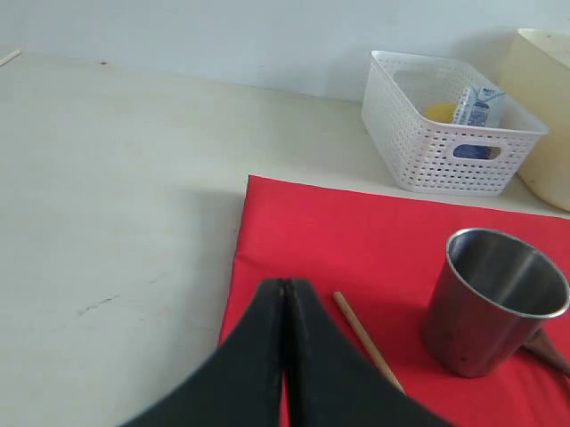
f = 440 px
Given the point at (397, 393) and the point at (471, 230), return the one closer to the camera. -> point at (397, 393)
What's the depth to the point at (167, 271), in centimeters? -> 34.6
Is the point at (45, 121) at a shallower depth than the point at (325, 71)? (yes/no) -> yes
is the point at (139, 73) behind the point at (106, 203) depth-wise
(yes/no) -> yes
